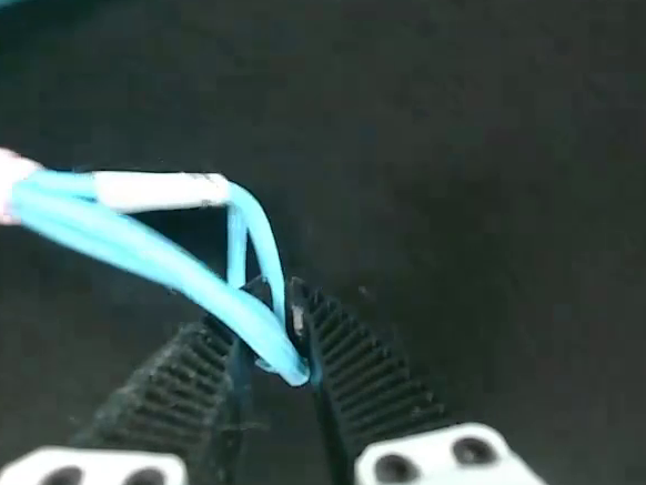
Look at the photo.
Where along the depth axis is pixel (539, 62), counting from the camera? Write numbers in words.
eighteen centimetres
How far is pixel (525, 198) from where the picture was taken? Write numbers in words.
nineteen centimetres
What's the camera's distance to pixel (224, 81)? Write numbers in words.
fifteen centimetres
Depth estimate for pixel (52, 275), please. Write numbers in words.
fourteen centimetres
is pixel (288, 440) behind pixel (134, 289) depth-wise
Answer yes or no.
yes
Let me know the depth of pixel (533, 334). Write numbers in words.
twenty centimetres
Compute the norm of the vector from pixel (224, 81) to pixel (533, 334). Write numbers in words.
fifteen centimetres
